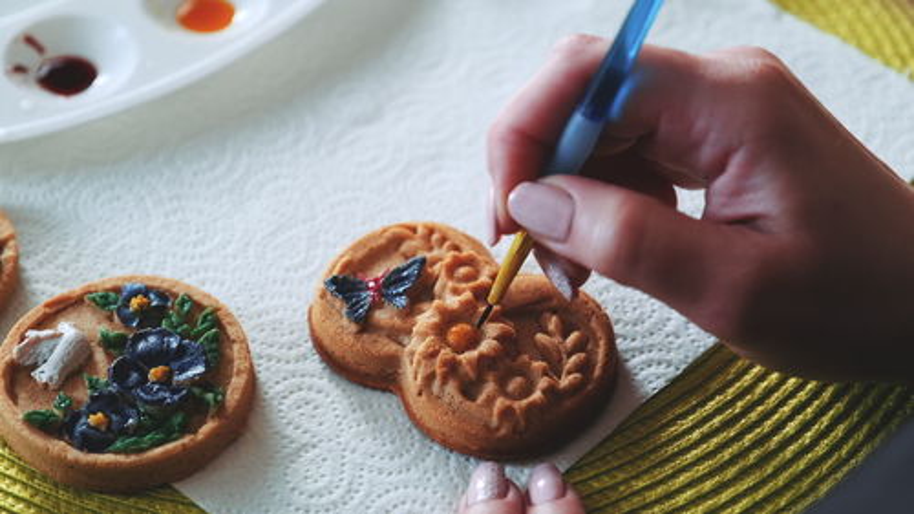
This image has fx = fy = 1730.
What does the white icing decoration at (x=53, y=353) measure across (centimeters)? 1.9 cm
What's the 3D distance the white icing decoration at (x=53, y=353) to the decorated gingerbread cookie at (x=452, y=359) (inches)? 4.0 in
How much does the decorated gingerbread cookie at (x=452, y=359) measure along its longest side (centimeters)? 7.8 cm
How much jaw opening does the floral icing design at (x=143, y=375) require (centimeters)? 3.9 cm
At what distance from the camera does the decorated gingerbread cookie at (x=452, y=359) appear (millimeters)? 434 mm
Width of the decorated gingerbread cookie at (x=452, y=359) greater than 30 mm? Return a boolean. True
